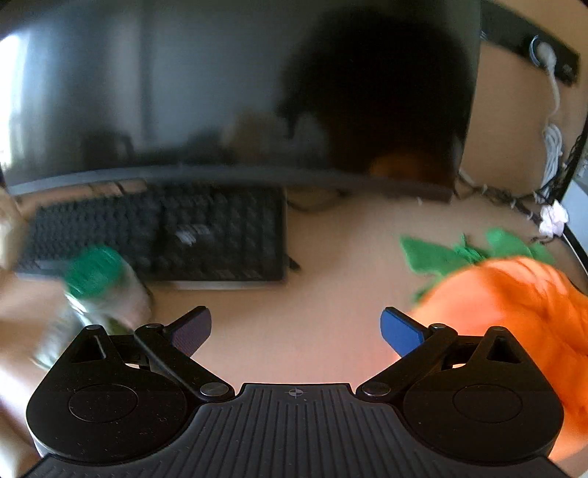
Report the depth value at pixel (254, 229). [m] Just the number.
0.27
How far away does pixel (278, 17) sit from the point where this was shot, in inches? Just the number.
6
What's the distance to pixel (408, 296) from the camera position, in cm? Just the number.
25
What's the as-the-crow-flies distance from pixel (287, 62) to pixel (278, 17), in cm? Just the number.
4
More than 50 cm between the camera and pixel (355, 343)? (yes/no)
No
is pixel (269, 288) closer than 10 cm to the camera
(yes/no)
No
